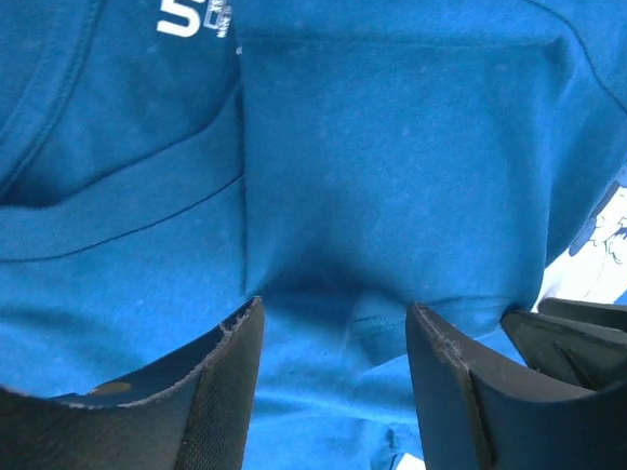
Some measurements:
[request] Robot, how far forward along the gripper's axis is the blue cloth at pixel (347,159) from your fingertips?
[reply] 49 millimetres
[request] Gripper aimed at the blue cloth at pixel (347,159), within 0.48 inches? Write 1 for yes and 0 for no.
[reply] 0
